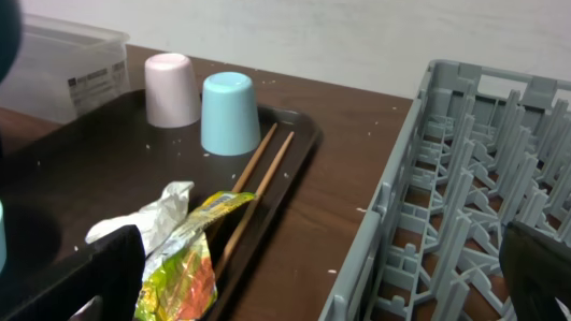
In normalised coordinates running from -1 at the right edge to +1 at the left edge, is the black tray at <96, 170>'s horizontal coordinate negative or positive?
A: positive B: negative
-> A: positive
Does the right half of the photo contain less or more of the black tray at <96, 170> than the left half?
A: more B: less
-> B: less
